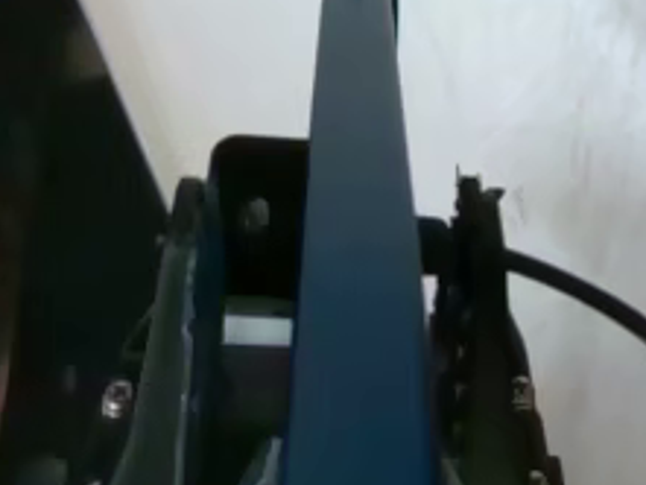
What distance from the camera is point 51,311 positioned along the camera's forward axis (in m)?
0.703

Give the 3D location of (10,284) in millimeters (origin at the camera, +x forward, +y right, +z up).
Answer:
(677, -216, -28)

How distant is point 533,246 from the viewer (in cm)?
63.2

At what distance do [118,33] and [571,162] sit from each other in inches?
10.88

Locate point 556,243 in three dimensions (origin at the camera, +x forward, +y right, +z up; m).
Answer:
(0.631, 0.157, 0.000)

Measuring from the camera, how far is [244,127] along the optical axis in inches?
21.25

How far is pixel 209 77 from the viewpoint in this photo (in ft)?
1.667

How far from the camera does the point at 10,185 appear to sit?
599mm

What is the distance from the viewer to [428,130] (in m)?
0.544

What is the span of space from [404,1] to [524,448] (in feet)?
1.165

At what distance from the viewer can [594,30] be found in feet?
1.610

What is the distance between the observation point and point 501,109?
21.01 inches

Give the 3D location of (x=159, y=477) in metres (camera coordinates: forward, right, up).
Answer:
(0.149, -0.024, -0.035)

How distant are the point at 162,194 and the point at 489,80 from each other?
8.34 inches

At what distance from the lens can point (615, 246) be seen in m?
0.638

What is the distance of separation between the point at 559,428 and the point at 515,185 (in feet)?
1.064
